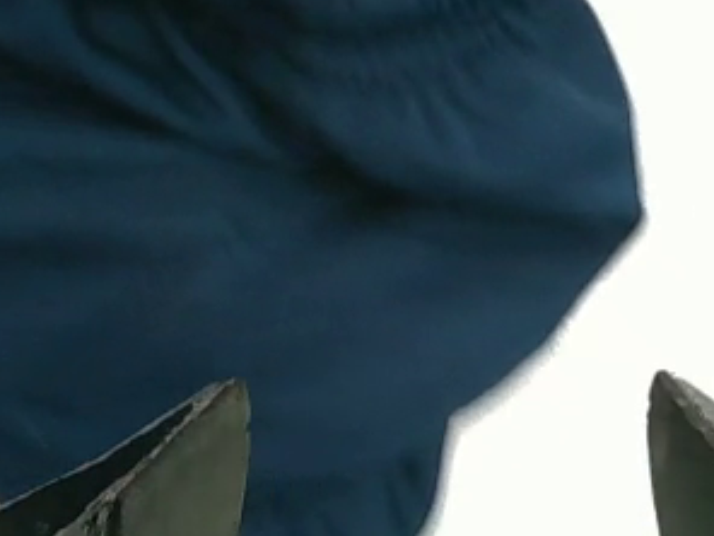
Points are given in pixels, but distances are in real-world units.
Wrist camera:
How far is point x=47, y=208 from point x=707, y=508? Roughly is fine.
Answer:
Around 199 millimetres.
Tell me how far into the scene point x=707, y=508 sits, measured from the camera. Roughly is fine.
Answer:
It's roughly 110 millimetres from the lens.
Could you work out the distance between point x=428, y=102 and point x=49, y=288? Roughly is fine.
Answer:
Approximately 110 millimetres.
